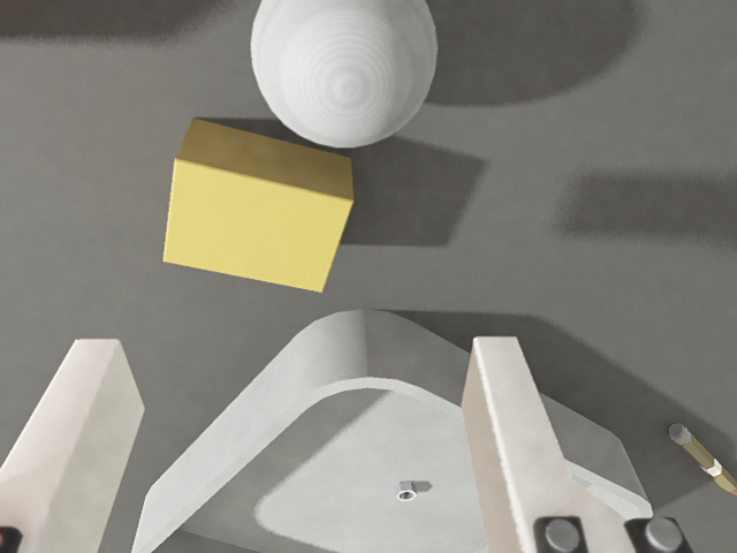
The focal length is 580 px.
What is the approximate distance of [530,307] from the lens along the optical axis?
21.9 centimetres

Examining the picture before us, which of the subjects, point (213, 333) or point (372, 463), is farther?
point (372, 463)

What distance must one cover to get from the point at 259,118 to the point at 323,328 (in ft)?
0.27

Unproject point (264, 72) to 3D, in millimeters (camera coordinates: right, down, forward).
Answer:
(-22, -44, 124)

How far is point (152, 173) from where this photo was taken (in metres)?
0.17

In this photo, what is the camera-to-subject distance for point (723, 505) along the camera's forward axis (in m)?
0.33

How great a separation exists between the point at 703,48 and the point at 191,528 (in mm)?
304

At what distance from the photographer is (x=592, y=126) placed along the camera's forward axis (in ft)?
0.57

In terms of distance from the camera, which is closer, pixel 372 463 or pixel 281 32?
pixel 281 32

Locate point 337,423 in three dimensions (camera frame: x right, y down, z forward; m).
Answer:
(-0.013, 0.064, 0.253)

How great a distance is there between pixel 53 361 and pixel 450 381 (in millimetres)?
152

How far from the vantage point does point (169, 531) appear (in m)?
0.24

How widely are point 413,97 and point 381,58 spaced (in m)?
0.01

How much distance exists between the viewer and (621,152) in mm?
180

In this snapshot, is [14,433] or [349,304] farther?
[14,433]

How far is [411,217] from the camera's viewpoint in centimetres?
19.0

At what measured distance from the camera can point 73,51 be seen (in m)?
0.15
